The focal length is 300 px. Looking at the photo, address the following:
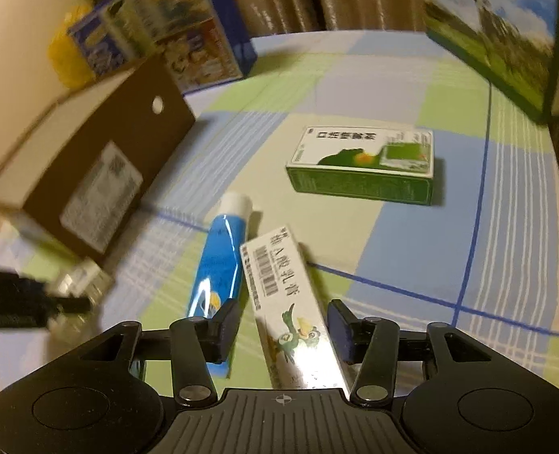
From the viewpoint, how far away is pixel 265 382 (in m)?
0.175

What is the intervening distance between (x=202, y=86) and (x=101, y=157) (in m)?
0.256

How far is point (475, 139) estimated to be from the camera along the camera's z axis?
238 millimetres

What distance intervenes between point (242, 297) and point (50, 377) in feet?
0.563

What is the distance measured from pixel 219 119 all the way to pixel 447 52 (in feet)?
1.160

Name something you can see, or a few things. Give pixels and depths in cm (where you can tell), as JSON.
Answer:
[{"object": "white ointment box", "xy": [284, 289]}, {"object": "blue carton", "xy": [163, 35], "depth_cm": 38.0}, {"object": "blue tube", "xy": [219, 265], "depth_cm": 22.3}, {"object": "green medicine box", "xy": [365, 164], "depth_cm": 21.7}]

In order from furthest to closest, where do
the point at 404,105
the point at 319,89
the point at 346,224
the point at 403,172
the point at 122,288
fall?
the point at 319,89
the point at 404,105
the point at 122,288
the point at 346,224
the point at 403,172

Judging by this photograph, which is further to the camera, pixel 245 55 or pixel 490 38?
pixel 245 55

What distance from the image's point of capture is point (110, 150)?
280mm

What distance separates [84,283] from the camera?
24.5 centimetres

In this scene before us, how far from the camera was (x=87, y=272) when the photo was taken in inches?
9.95

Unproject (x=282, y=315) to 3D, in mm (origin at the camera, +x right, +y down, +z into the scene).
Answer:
(1, 40, 133)

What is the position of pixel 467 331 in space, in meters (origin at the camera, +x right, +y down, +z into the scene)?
(0.117, 0.064, 0.153)

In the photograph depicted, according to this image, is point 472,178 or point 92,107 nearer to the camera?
point 472,178

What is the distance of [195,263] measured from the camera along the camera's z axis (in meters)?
0.252

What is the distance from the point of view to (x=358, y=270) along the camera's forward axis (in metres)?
0.204

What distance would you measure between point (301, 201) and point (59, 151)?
0.236 meters

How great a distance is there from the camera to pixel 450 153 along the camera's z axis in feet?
0.781
